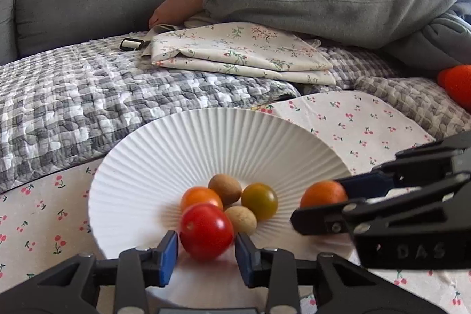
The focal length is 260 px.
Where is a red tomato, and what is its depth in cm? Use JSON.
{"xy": [206, 236], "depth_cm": 15.7}
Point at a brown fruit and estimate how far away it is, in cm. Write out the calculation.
Position in the image: (224, 188)
Edges: (215, 175), (237, 201)
Apparent size = √((237 - 215)² + (201 - 175)²) = 34 px
Physical size ≈ 2.9 cm
Distance from the camera = focal length · physical size / apparent size = 260 · 2.9 / 34 = 22.2 cm
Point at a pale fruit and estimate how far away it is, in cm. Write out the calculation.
Position in the image: (241, 219)
Edges: (235, 206), (250, 235)
Apparent size = √((250 - 235)² + (235 - 206)²) = 33 px
Physical size ≈ 2.5 cm
Distance from the camera = focal length · physical size / apparent size = 260 · 2.5 / 33 = 19.7 cm
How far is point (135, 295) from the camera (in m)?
0.07
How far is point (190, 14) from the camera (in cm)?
54.8
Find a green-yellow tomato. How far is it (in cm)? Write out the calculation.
Position in the image: (259, 201)
Edges: (246, 186), (274, 215)
Apparent size = √((274 - 246)² + (215 - 186)²) = 40 px
Physical size ≈ 3.2 cm
Distance from the camera = focal length · physical size / apparent size = 260 · 3.2 / 40 = 20.8 cm
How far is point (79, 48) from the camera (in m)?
0.54
